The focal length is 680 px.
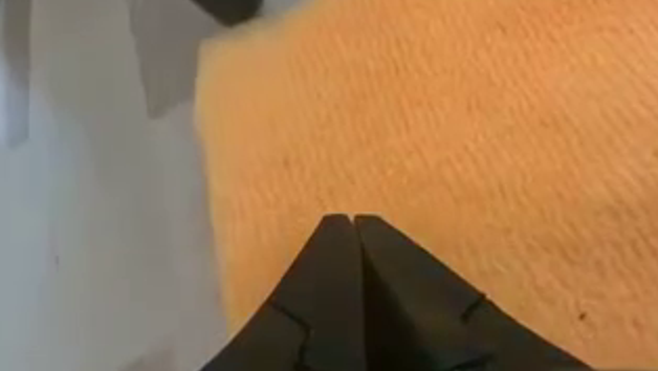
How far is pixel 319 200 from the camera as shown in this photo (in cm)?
12.6

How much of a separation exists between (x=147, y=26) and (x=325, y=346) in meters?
0.15

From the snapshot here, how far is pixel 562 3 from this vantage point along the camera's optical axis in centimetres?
12.9

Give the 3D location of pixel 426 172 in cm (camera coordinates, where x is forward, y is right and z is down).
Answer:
(12.1, 1.7, -0.2)

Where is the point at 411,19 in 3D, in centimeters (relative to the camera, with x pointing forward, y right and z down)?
(13.9, 1.7, -3.4)

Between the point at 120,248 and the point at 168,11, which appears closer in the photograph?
the point at 120,248

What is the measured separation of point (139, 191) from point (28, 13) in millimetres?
111

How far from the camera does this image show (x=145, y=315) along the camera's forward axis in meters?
0.13

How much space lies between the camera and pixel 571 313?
100 millimetres

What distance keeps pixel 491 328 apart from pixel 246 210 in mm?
69

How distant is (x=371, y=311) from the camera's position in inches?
3.40

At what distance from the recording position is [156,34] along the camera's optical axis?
0.19m

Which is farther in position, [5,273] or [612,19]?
[5,273]

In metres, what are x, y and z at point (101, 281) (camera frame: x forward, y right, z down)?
(0.142, -0.048, 0.020)

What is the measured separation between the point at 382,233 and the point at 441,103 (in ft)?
0.13

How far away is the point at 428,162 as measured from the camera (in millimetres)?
122

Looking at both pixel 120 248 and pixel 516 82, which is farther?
pixel 120 248

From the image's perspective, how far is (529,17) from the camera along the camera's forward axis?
0.13 meters

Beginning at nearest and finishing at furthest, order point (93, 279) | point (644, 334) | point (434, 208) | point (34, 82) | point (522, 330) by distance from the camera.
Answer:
point (522, 330), point (644, 334), point (434, 208), point (93, 279), point (34, 82)

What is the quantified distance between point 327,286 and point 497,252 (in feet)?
0.13

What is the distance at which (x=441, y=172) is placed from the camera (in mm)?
120

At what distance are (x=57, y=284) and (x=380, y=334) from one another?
9.0 centimetres

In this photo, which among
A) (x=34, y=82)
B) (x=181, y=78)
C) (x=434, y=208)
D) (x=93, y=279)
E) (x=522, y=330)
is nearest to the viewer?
(x=522, y=330)
